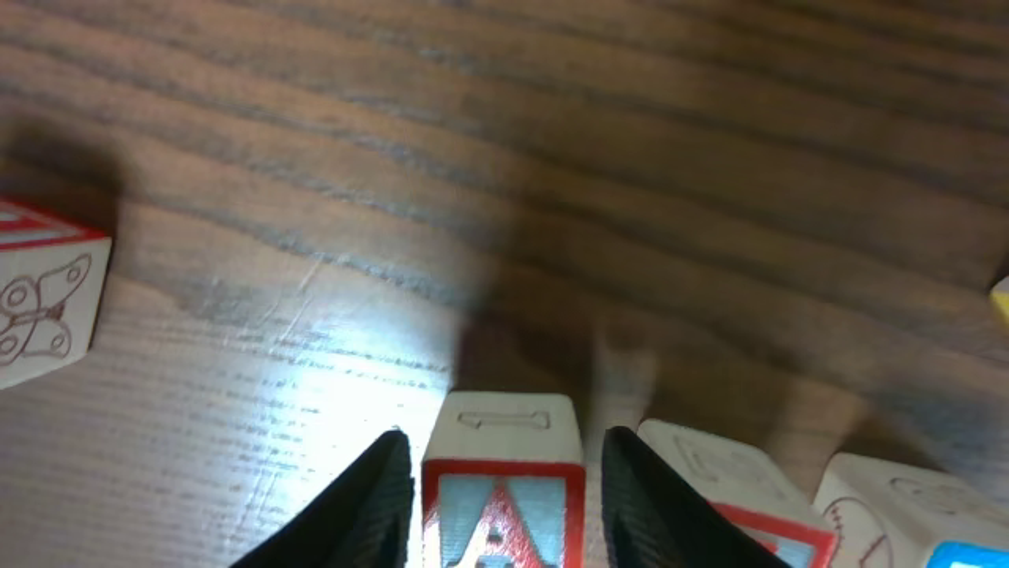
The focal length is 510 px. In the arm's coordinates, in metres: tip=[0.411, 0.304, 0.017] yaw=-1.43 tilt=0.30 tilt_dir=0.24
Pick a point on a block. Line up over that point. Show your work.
Block: pixel (502, 467)
Where the gripper would land: (498, 469)
Error right in the image ≈ 0.001 m
Error up in the image ≈ 0.005 m
Image right, in the arm's axes = (cos(yaw), sin(yaw)) = (cos(-1.43), sin(-1.43)) = (0.140, -0.990)
Image up, in the arm's axes = (-sin(yaw), cos(yaw)) = (0.990, 0.140)
Move = error right × image right + error up × image up = 0.001 × (0.140, -0.990) + 0.005 × (0.990, 0.140) = (0.005, 0.000) m
Target = tip + move = (0.411, 0.304) + (0.005, 0.000) = (0.416, 0.304) m
Distance to move = √(0.005² + 0.000²) = 0.005 m
Lined up before moving (within 0.02 m)? 0.005 < 0.02, so yes
